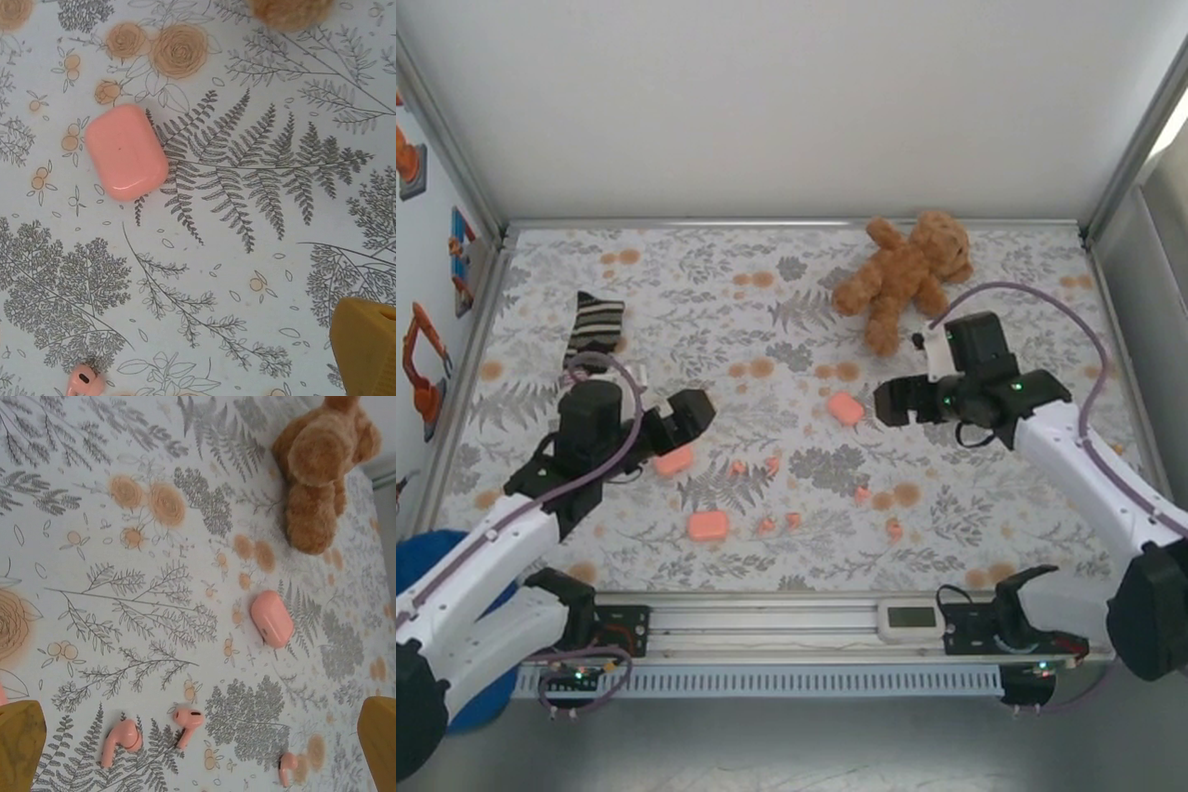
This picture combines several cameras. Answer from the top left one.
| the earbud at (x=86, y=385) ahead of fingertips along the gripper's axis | 0.076 metres |
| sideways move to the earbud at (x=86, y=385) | left by 0.047 metres |
